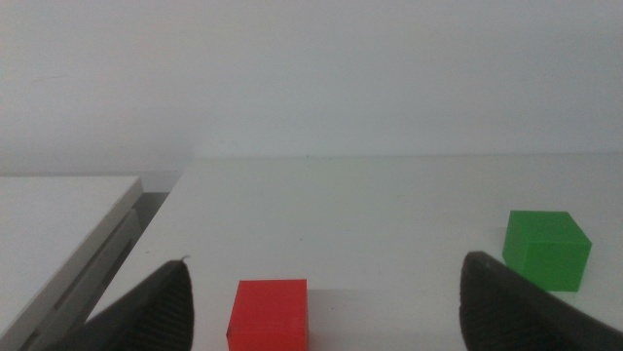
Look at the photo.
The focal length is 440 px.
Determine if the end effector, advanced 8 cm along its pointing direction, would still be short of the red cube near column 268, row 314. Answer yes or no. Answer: yes
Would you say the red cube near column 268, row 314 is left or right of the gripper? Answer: Going by the photo, left.
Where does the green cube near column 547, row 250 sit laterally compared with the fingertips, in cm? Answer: Looks like 19.1 cm right.
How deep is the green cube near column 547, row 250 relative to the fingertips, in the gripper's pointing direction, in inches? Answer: 8.4 in in the pointing direction.
